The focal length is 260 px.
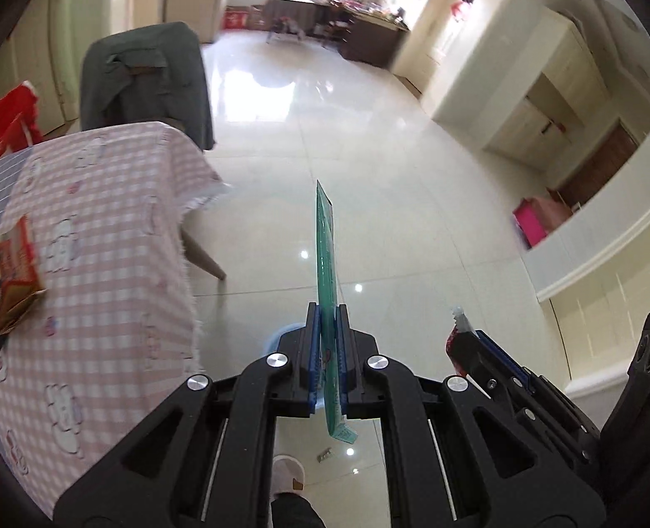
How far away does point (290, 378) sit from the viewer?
76 millimetres

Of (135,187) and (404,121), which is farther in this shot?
(404,121)

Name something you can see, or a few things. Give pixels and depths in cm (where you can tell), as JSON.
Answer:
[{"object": "red scrap", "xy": [448, 345]}, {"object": "bin", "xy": [272, 344]}, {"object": "pink checked table", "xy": [101, 249]}, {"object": "red snack packet", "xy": [15, 265]}, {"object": "long flat teal wrapper", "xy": [325, 257], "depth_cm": 13.5}, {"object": "small scrap", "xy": [325, 453], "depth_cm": 74.7}]

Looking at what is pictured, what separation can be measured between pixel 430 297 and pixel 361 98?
1.915 metres

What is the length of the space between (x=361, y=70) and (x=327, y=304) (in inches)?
134.15

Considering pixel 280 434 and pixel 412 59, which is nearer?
pixel 280 434

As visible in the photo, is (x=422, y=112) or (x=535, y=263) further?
(x=422, y=112)

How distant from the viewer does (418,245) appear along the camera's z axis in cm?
131.5

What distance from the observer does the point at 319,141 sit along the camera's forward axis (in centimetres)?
151.9

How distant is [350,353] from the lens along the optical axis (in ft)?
0.280

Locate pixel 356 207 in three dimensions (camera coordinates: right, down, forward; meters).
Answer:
(0.165, -0.297, 1.322)

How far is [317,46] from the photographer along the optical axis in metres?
2.691

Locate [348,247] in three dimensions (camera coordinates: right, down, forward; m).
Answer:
(0.109, -0.078, 1.187)

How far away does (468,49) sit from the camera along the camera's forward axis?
1.526 metres

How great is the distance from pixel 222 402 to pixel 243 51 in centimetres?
331.6

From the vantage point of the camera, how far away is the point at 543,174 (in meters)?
2.873

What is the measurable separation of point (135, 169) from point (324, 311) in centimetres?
33.0

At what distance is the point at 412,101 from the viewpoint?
2.384 m
